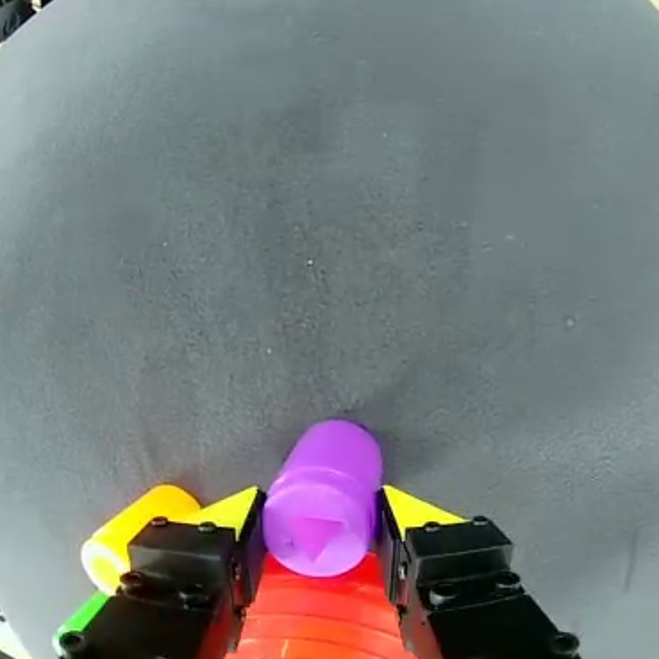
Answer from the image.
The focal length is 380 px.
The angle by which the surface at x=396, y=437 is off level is 0°.
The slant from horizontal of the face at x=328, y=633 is 6°.
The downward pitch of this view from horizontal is 82°.
